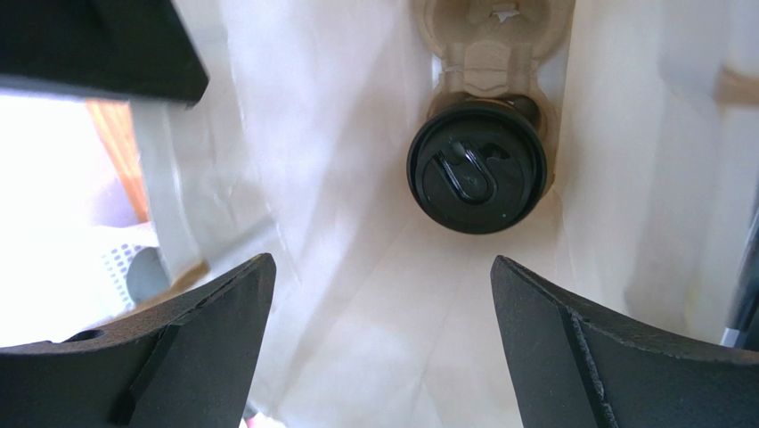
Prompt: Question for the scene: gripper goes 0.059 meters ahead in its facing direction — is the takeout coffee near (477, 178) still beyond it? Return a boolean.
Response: True

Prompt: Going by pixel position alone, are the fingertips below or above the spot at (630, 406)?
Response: Above

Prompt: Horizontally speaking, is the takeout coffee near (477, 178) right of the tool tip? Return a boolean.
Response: True

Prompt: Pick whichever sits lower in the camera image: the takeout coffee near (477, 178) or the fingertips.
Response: The fingertips

